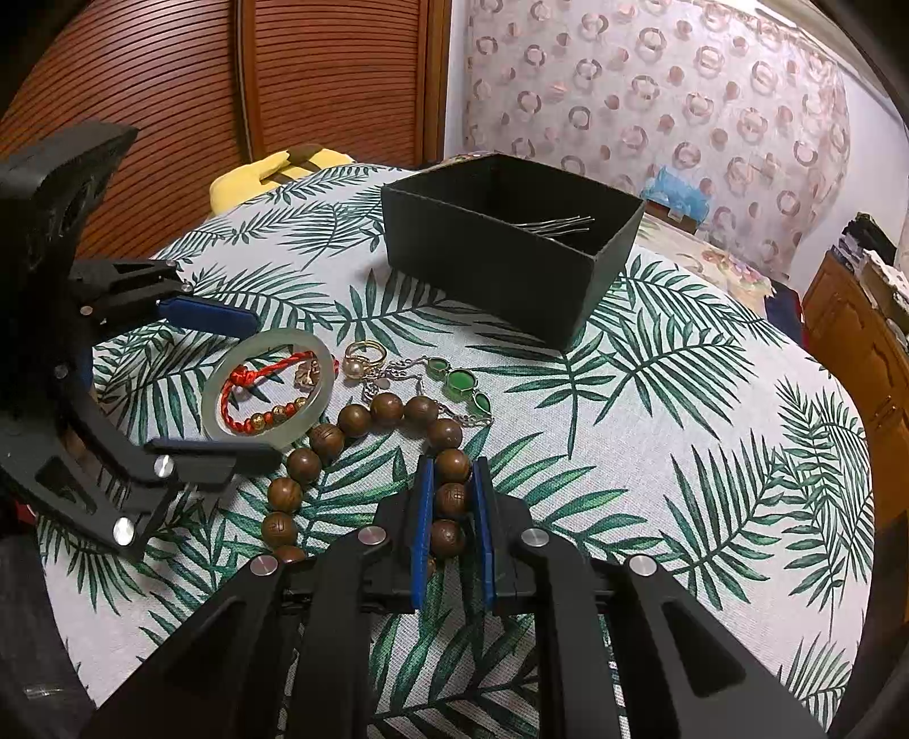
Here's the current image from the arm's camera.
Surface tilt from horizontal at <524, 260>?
90°
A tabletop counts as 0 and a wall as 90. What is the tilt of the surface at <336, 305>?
0°
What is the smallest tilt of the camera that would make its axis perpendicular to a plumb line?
49°
